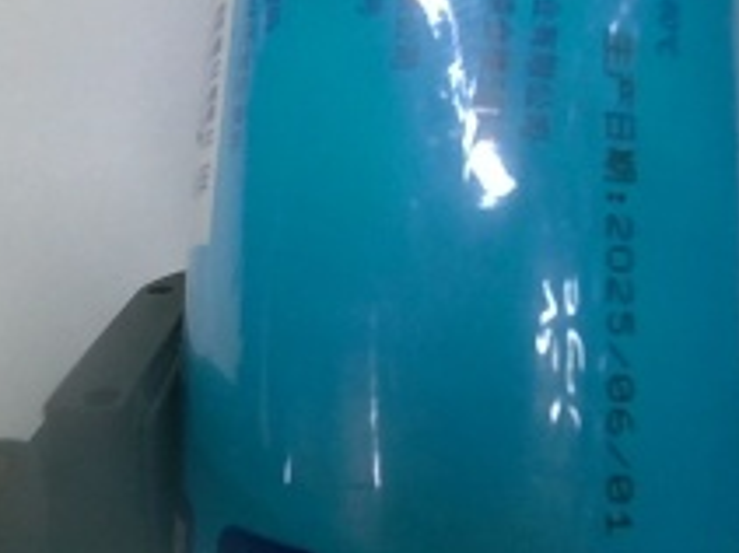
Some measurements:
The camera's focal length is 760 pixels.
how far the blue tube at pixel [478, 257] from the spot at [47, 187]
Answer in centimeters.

~9 cm

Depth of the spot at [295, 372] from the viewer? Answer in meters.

~0.06 m

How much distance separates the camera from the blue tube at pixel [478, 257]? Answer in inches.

~2 in

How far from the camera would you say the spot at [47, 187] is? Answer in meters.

~0.13 m

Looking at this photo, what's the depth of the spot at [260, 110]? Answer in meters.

~0.06 m

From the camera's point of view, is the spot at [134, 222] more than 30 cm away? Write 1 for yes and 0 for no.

0

